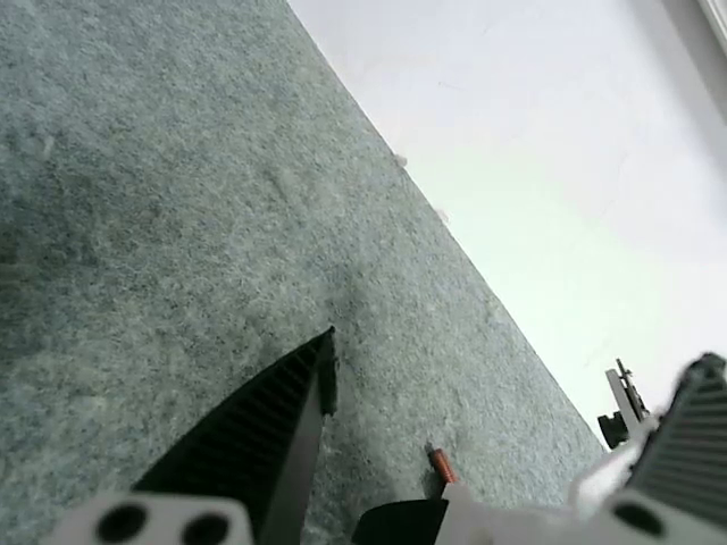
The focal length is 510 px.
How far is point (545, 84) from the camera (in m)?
0.39
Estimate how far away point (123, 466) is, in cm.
17.0
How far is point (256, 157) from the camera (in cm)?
29.4
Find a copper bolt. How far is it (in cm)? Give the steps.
Position in the image: (437, 459)
Edges: (434, 450), (449, 482)
Apparent size = sqrt((449 - 434)^2 + (482 - 450)^2) = 35 px
Actual size: about 1.9 cm
Depth = focal length * actual size / apparent size = 510 * 1.9 / 35 = 27.7 cm
